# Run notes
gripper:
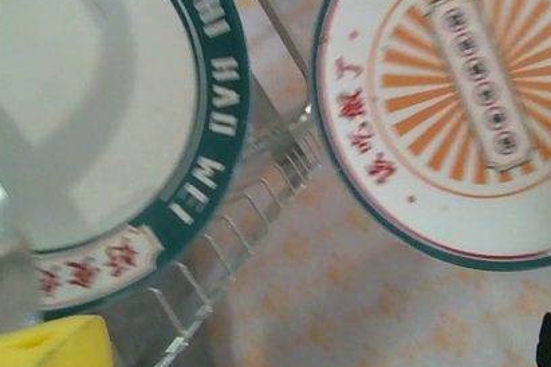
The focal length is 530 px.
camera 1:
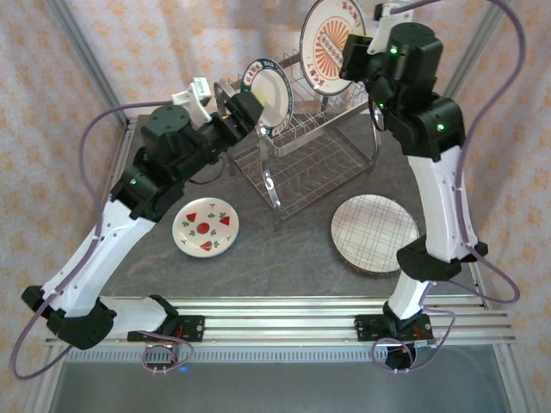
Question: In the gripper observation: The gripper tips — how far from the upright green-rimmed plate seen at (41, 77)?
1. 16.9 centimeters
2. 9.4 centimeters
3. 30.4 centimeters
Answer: 1.

